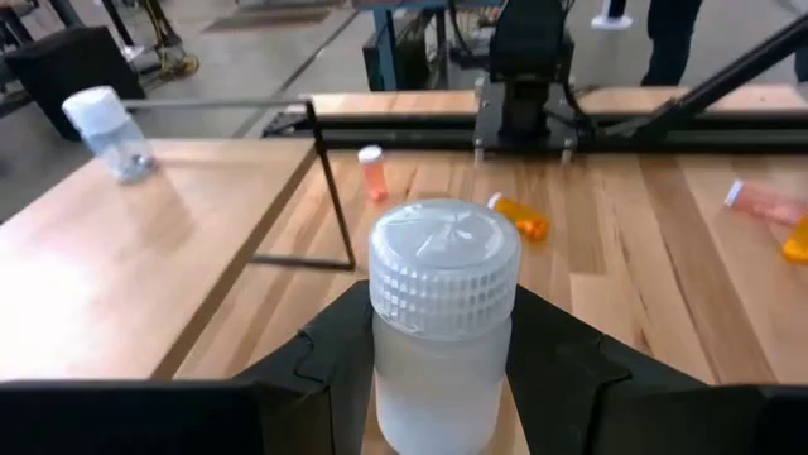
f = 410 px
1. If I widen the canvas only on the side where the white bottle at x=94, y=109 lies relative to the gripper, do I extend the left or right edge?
left
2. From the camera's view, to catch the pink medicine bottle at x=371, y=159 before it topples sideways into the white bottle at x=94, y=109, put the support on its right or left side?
left
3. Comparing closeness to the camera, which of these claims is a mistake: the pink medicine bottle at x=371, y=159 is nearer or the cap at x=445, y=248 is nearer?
the pink medicine bottle is nearer
